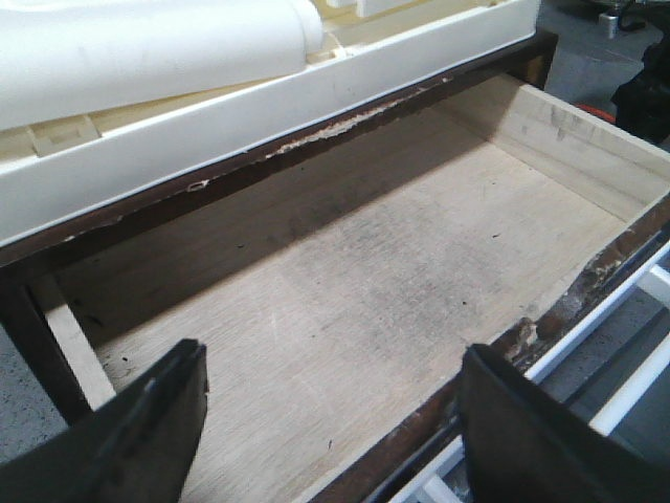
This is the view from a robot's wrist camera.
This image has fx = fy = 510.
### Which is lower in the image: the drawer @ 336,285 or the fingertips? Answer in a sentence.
In the image, the fingertips appear lower than the drawer @ 336,285.

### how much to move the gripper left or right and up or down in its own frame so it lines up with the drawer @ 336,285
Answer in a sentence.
The gripper should go 0.1 inches to the right and 2.2 inches down.

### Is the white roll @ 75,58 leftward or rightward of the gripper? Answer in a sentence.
I'd say left.

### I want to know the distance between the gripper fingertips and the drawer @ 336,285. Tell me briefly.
Looks like 6.6 inches.

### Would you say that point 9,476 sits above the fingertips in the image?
No.

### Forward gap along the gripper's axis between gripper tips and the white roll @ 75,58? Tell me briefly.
3.2 inches in the pointing direction.

